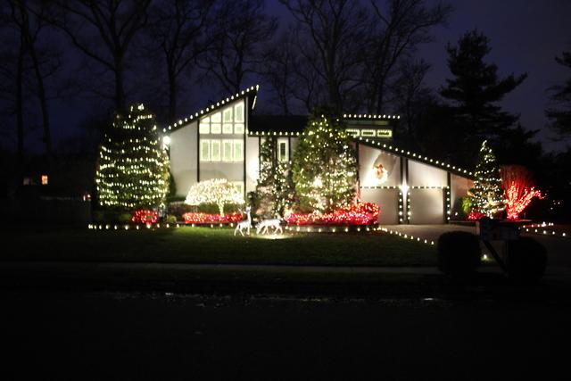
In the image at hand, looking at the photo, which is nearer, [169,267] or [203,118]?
[169,267]

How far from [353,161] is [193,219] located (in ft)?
27.6

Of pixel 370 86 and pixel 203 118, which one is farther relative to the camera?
pixel 370 86

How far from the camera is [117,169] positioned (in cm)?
2806

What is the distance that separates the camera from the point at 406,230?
26969 mm

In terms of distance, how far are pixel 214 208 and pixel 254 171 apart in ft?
13.1

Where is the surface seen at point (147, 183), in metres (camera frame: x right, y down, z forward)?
(-6.84, -0.35, 28.16)

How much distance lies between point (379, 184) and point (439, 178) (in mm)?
3387

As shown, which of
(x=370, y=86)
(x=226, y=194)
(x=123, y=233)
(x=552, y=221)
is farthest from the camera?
(x=370, y=86)

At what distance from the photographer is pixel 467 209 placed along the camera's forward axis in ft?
103

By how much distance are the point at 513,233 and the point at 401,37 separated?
36.7m

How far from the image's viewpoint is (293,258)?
16.1m

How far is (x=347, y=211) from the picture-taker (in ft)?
87.0

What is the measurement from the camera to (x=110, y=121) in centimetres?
2992

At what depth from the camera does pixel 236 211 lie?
29.4 metres

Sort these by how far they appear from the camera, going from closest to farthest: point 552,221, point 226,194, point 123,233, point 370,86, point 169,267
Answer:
point 169,267
point 123,233
point 226,194
point 552,221
point 370,86

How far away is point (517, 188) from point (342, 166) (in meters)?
11.9

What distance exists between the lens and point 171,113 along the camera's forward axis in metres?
43.8

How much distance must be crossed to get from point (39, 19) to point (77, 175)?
1671 cm

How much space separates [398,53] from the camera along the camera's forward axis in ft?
153

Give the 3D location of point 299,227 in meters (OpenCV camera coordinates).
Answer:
(0.63, 1.66, 25.70)

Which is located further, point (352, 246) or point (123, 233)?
point (123, 233)

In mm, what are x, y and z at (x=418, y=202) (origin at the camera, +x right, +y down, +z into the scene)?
(7463, 699, 31766)
